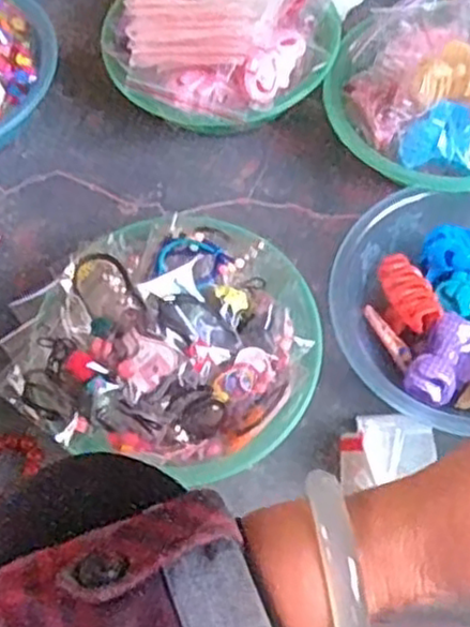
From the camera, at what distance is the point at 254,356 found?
1.963 feet

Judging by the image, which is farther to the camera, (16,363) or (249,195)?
(249,195)

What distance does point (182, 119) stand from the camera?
2.465 ft

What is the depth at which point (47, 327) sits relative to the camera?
0.630 m

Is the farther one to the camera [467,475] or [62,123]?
[62,123]

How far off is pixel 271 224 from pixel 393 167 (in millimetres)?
135

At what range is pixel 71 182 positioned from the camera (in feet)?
2.514

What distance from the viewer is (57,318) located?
63.3 cm

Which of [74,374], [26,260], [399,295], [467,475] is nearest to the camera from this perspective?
[467,475]

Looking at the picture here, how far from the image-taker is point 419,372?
0.636 metres

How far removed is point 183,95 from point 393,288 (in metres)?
0.279

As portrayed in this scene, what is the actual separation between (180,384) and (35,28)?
0.450m

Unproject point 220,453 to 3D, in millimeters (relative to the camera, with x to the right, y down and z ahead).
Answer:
(-12, 113, 601)

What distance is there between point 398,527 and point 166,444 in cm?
33.5

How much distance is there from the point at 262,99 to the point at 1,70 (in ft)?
0.852

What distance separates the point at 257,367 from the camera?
60.3cm

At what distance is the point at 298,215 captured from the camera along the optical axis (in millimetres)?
764

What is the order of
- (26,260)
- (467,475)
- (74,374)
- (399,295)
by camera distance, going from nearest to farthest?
(467,475) < (74,374) < (399,295) < (26,260)

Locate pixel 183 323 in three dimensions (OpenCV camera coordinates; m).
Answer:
(-0.040, 0.008, 0.596)

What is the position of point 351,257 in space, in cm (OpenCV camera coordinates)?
(10.5, -4.9, 67.0)

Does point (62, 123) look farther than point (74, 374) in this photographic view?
Yes

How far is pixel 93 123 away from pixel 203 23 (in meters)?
0.200

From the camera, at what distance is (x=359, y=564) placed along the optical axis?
28.0 cm
